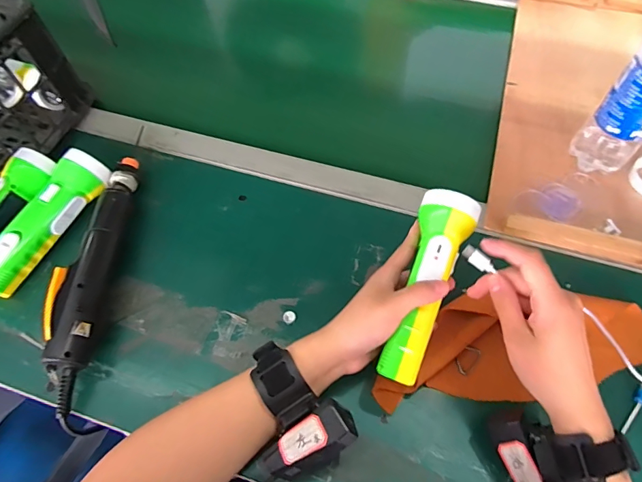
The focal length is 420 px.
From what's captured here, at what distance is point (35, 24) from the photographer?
48.3 centimetres

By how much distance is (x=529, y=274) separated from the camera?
290 mm

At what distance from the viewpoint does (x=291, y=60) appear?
1018 mm

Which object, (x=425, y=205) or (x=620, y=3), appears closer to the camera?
(x=425, y=205)

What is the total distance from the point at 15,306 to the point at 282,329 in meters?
0.275

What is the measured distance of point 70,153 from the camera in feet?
1.585

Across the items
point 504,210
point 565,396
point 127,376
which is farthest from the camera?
point 504,210

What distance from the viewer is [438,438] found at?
361mm

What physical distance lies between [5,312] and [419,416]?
1.385 feet

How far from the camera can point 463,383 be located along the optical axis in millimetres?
377

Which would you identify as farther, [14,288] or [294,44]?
[294,44]

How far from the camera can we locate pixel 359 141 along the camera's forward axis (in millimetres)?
1063

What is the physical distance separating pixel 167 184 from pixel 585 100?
0.557m

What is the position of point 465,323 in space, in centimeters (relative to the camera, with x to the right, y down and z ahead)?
(13.5, 7.7, 38.3)

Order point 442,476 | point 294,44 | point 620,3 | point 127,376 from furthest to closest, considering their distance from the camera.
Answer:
point 294,44
point 620,3
point 127,376
point 442,476

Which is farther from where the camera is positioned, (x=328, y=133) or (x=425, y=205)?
(x=328, y=133)

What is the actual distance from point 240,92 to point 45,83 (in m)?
0.635

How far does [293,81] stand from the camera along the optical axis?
106.3 centimetres

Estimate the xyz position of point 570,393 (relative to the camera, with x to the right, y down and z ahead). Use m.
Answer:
(0.174, 0.106, 0.280)

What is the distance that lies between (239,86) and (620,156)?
0.912m

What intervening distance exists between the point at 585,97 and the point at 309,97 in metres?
0.684

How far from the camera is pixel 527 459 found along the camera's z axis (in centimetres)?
31.1

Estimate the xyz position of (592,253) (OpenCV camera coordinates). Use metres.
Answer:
(0.288, 0.013, 0.426)
